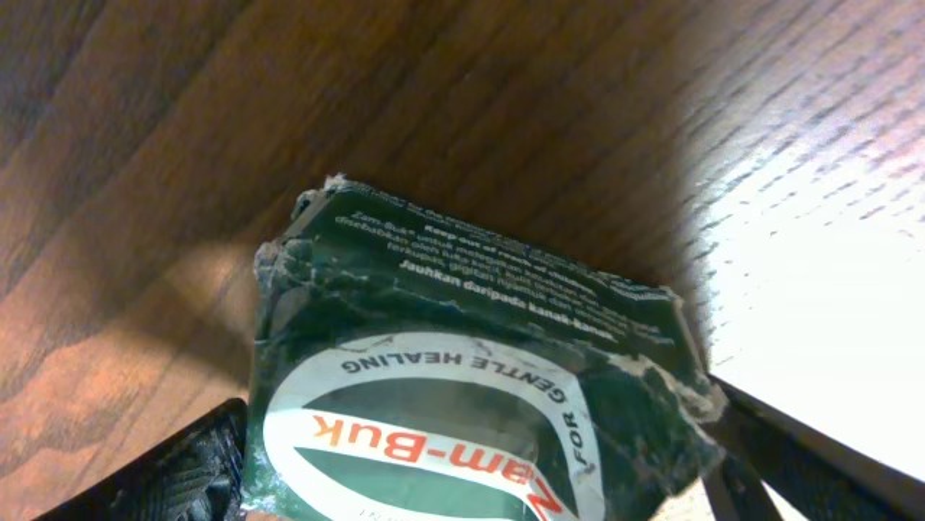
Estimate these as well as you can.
### Compute the x-y correction (end-effector frame, no approach) needed to point the gripper at the small dark green packet.
0.1 inches to the right and 1.2 inches up should do it.

